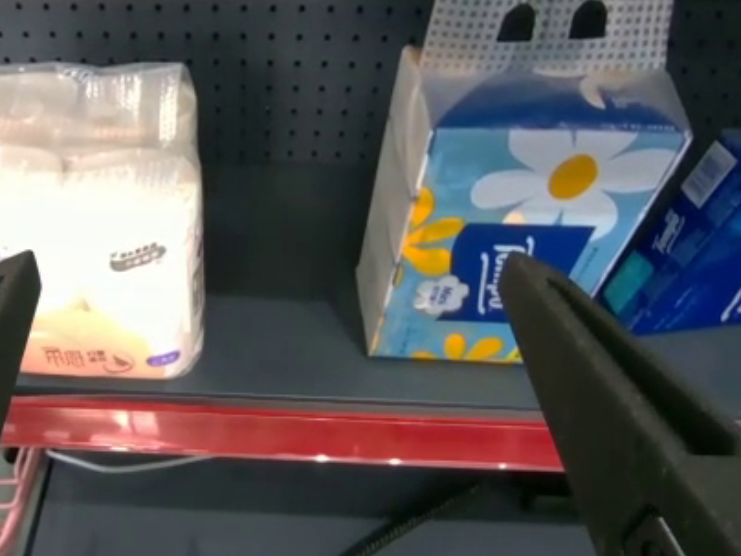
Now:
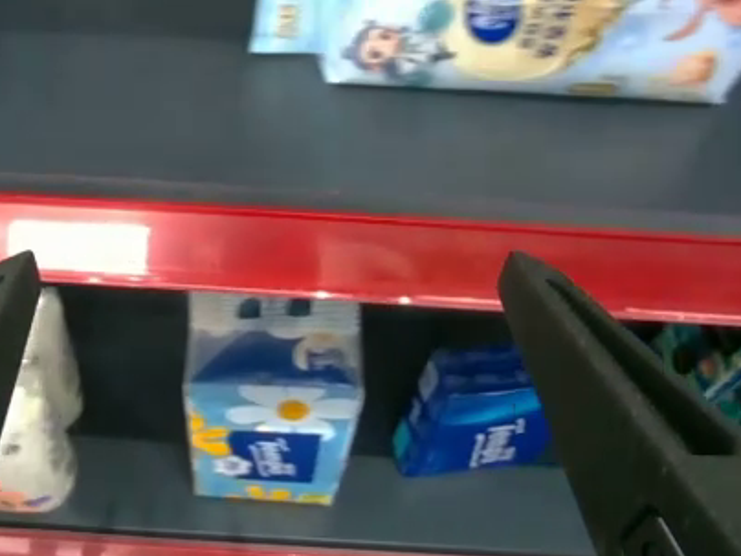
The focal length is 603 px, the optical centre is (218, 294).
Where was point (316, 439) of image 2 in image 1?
[584, 237]
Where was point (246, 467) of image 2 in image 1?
[461, 296]
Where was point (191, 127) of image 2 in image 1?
out of view
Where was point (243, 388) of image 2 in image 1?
[515, 134]
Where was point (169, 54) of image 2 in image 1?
out of view
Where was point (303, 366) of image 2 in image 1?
[598, 103]
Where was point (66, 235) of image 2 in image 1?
out of view
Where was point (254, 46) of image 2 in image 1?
out of view
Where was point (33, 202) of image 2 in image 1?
out of view
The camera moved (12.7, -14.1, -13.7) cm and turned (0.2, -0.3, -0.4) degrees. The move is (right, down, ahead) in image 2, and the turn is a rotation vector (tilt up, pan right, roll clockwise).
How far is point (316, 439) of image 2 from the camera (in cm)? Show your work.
Same point in image 1: (584, 237)
Lens distortion: small
Without the rotation = (584, 237) rotated by (-0.2, 0.3, 0.4) degrees = (589, 242)
Disparity in x = 589 - 316 = 273 px
Pixels from centre = 589 - 218 = 371 px
Depth = (focal length * move right - pixels from centre * move ahead) / disparity = (603 * 12.7 - 371 * (-13.7)) / 273 = (7658.1 - (-5082.7)) / 273 = 12740.8 / 273 = 46.7 cm
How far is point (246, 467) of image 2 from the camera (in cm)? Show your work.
Same point in image 1: (461, 296)
Lens distortion: small
Without the rotation = (461, 296) rotated by (-0.2, 0.3, 0.4) degrees = (465, 300)
Disparity in x = 465 - 246 = 219 px
Pixels from centre = 465 - 218 = 247 px
Depth = (focal length * move right - pixels from centre * move ahead) / disparity = (603 * 12.7 - 247 * (-13.7)) / 219 = (7658.1 - (-3383.9)) / 219 = 11042 / 219 = 50.4 cm
